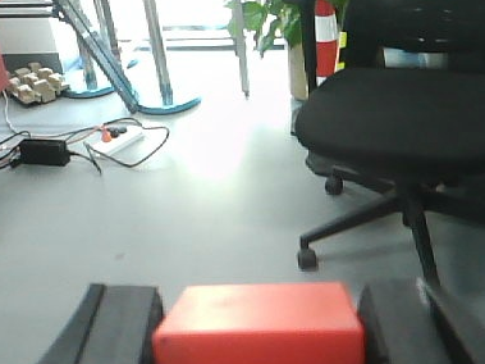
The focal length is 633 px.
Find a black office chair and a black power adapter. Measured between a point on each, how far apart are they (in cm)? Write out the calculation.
Black office chair: pixel (412, 117), depth: about 136.0 cm
Black power adapter: pixel (46, 149), depth: about 223.6 cm
Offset across the image: about 106.8 cm
Depth offset = 223.6 - 136.0 = 87.6 cm
Total distance = sqrt(offset across the image^2 + depth offset^2) = sqrt(106.8^2 + 87.6^2) = 138.1 cm
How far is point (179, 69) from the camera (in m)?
2.930
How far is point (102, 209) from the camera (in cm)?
196.6
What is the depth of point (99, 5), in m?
2.467
